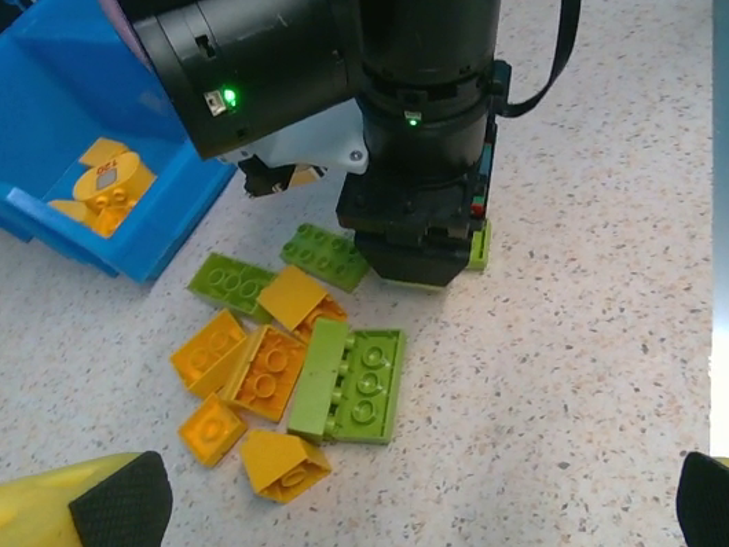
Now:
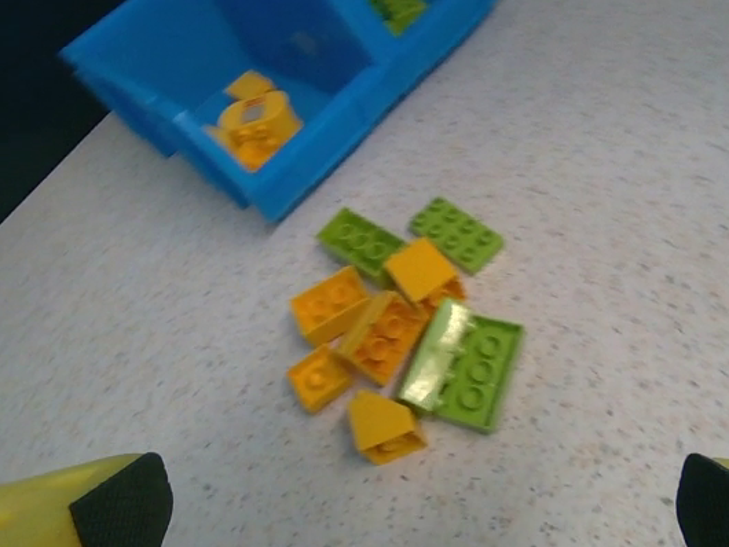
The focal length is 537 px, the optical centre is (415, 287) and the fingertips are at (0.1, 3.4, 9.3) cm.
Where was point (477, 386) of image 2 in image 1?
[368, 398]
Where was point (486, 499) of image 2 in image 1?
[396, 509]
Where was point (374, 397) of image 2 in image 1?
[267, 435]
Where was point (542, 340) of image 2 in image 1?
[424, 339]
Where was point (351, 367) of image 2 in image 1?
[241, 410]
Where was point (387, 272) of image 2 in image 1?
[262, 307]
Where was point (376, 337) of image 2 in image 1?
[259, 374]
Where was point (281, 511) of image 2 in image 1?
out of view
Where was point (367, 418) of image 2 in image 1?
[259, 458]
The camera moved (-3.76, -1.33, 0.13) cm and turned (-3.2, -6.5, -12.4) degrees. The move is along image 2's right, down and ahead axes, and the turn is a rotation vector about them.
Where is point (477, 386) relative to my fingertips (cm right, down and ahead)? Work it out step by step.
Same point in image 1: (368, 398)
Lens distortion: small
Without the rotation = (368, 398) rotated by (3.2, 6.5, 12.4) degrees = (410, 361)
Shift in x = 410 - 477 = -67 px
Pixels from centre = 410 - 415 = -5 px
Depth = (focal length * move right - pixels from centre * move ahead) / shift = (537 * (-3.76) - (-5) * 0.13) / (-67) = (-2019.12 - (-0.65)) / (-67) = -2018.47 / (-67) = 30.1 cm
Right of the camera = (x - centre x) * depth / focal length = (477 - 415) * 30.1 / 537 = 3.5 cm
Down from the camera = (y - centre y) * depth / focal length = (386 - 287) * 30.1 / 537 = 5.5 cm
Offset = (right, down, depth) - fingertips = (3.5, 5.5, 30.1) - (0.1, 3.4, 9.3) = (3.4, 2.1, 20.8) cm
Would closing now pinch that exact spot? no
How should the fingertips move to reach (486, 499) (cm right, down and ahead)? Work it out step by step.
Same point in image 1: (396, 509)
Lens distortion: small
Without the rotation = (396, 509) rotated by (3.2, 6.5, 12.4) degrees = (413, 472)
Shift in x = 413 - 486 = -73 px
Pixels from centre = 413 - 415 = -2 px
Depth = (focal length * move right - pixels from centre * move ahead) / shift = (537 * (-3.76) - (-2) * 0.13) / (-73) = (-2019.12 - (-0.26)) / (-73) = -2018.86 / (-73) = 27.7 cm
Right of the camera = (x - centre x) * depth / focal length = (486 - 415) * 27.7 / 537 = 3.7 cm
Down from the camera = (y - centre y) * depth / focal length = (499 - 287) * 27.7 / 537 = 10.9 cm
Offset = (right, down, depth) - fingertips = (3.7, 10.9, 27.7) - (0.1, 3.4, 9.3) = (3.6, 7.5, 18.4) cm
Would closing now pinch that exact spot? no
